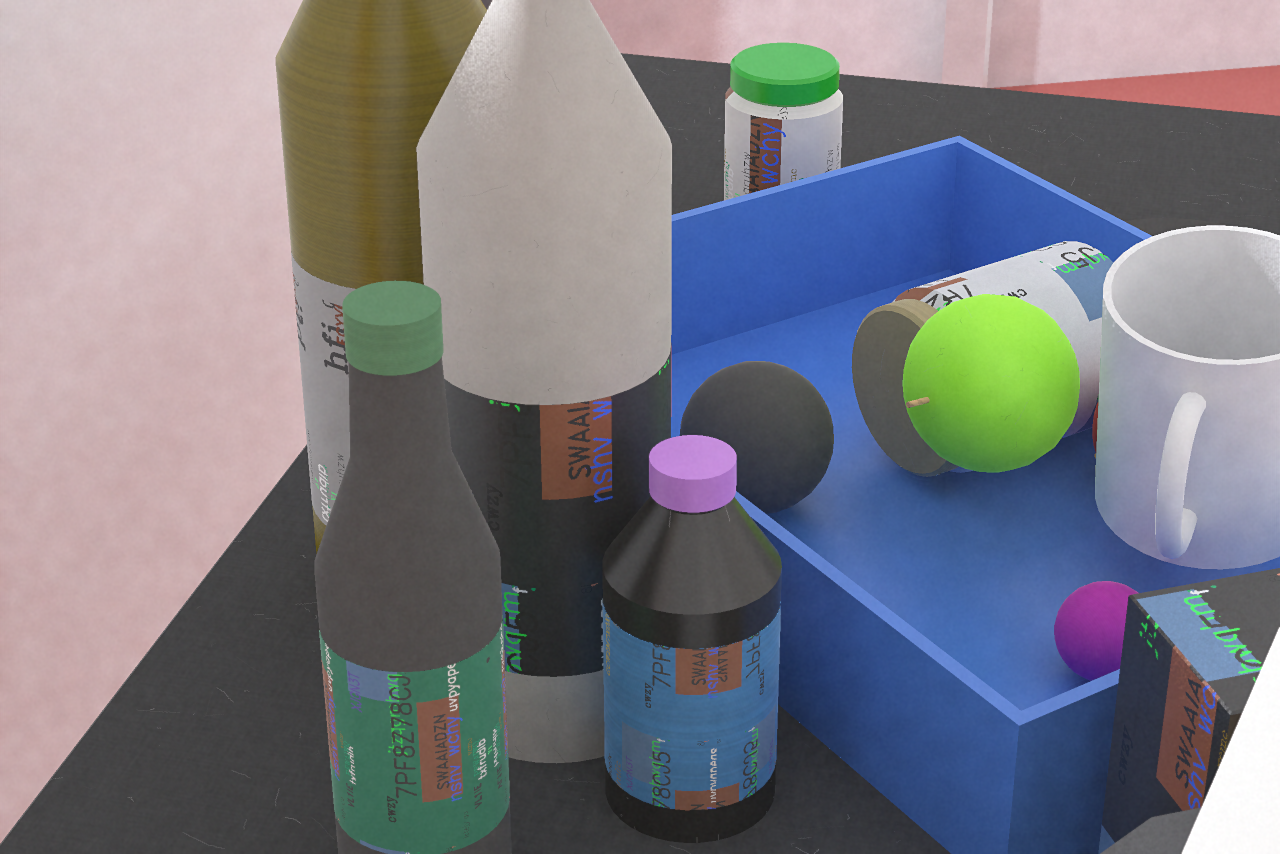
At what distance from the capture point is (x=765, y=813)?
2.909ft

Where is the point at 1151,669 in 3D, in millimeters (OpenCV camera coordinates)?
(164, 78, 779)

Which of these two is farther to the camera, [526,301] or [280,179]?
[280,179]

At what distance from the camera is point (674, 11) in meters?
3.711

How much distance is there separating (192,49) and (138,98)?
0.245 feet

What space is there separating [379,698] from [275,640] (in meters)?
0.219

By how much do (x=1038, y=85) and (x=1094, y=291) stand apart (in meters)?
2.893

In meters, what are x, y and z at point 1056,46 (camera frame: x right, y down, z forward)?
(0.664, -0.607, 3.866)

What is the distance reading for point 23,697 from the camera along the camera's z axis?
1337 millimetres

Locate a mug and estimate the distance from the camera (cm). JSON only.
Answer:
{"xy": [1192, 400], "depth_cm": 90.2}

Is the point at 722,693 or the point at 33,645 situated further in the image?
the point at 33,645

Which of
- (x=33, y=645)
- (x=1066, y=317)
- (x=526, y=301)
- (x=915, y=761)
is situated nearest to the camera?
(x=526, y=301)

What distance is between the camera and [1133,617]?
786 mm

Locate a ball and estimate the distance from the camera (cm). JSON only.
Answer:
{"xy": [766, 430], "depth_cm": 101.9}

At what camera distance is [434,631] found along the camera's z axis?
2.503 ft

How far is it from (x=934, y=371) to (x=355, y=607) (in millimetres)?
308

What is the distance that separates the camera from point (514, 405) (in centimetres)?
83.8

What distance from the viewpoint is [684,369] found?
46.29 inches

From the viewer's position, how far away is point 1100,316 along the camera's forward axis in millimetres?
1067
